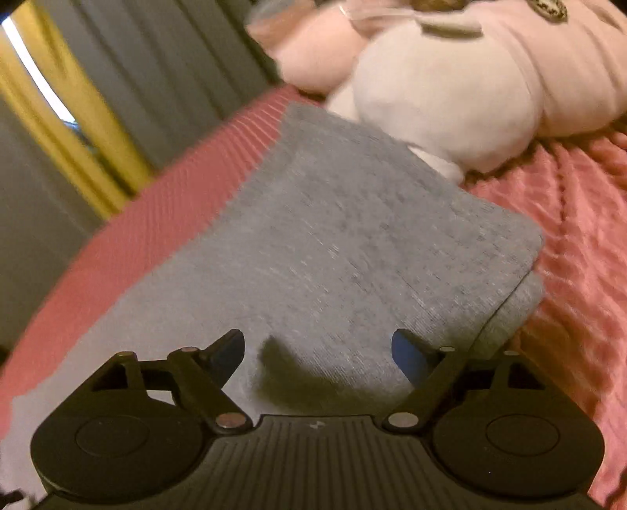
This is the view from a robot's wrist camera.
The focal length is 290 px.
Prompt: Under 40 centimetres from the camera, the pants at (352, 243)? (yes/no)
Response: Yes

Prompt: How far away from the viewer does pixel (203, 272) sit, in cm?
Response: Approximately 23.8 centimetres.

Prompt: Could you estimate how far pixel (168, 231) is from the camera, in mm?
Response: Around 318 millimetres.

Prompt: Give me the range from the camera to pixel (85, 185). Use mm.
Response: The depth is 966 millimetres.

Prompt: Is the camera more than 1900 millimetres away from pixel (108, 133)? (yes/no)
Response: No

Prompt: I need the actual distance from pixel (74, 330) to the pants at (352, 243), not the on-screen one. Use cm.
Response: My estimate is 39.0 centimetres.

